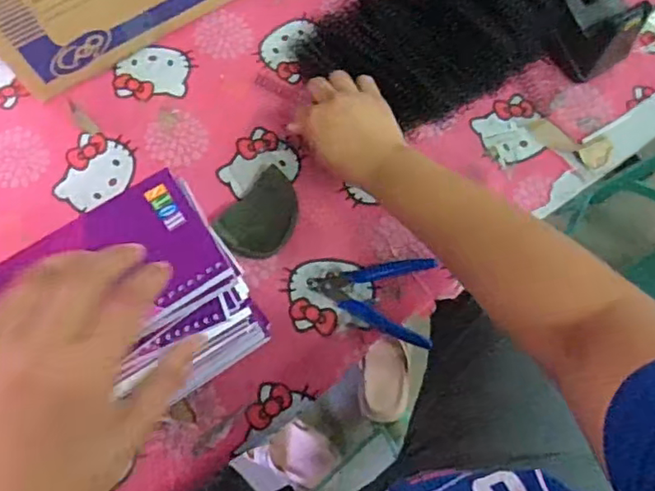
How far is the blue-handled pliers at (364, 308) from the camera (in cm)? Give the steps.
Edge pixels: (309, 280), (431, 347)
Real size across the line of sight ~ 13.3 cm
Size in the image = sqrt((431 - 309)**2 + (347 - 280)**2) = 139 px
Focal length ~ 590 px
Depth = focal length * real size / size in the image = 590 * 13.3 / 139 = 56.5 cm
